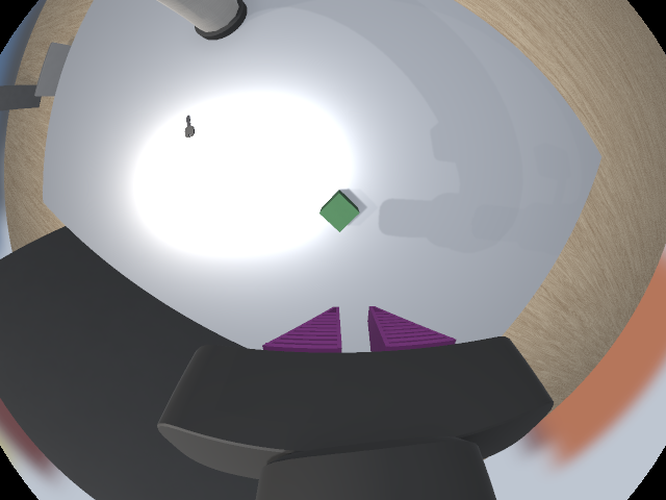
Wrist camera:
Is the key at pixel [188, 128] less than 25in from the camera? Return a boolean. true
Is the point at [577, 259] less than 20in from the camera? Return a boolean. false
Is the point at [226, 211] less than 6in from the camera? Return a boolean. false
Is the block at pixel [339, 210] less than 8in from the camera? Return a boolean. false
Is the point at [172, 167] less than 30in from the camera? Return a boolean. true
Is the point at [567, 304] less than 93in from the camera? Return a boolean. true
